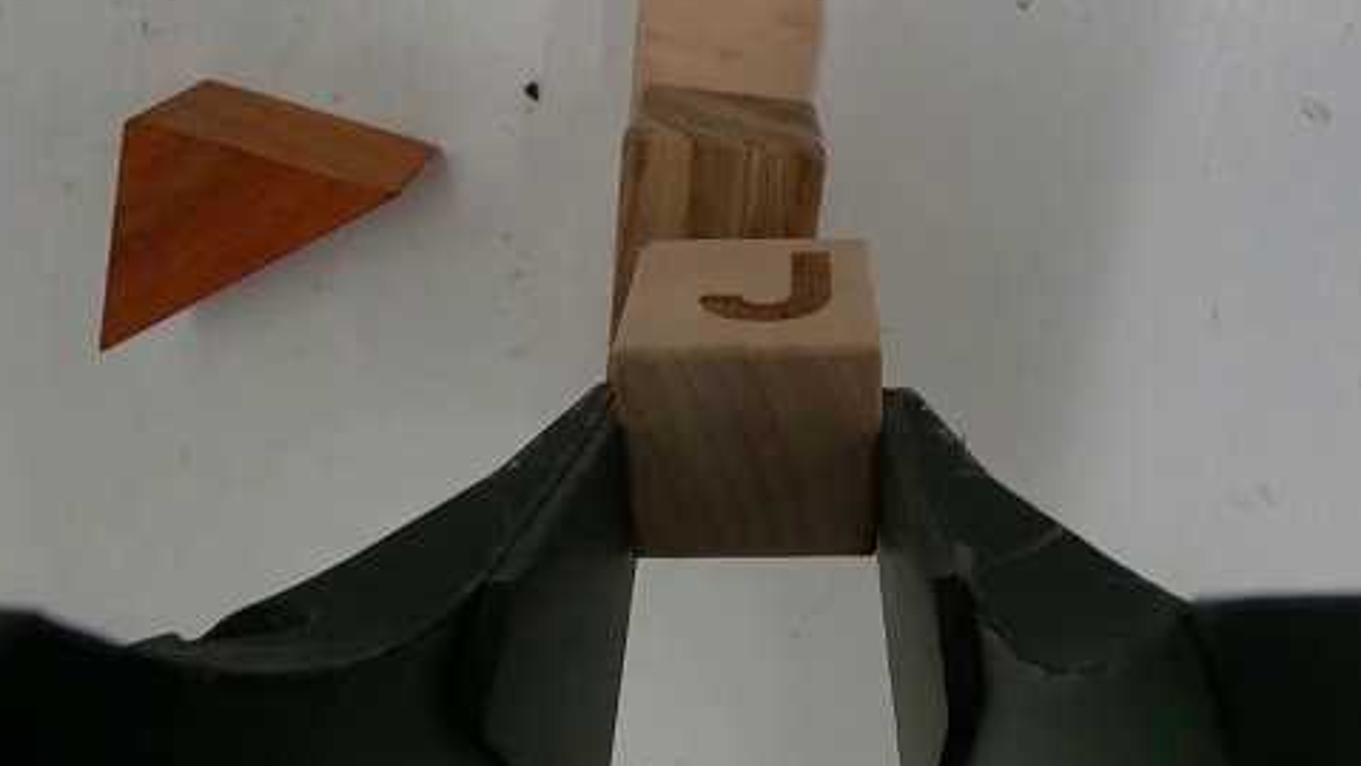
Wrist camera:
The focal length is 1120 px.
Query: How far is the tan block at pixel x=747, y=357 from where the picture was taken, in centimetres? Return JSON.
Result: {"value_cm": 12.1}
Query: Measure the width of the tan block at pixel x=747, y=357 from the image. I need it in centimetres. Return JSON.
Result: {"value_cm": 2.9}
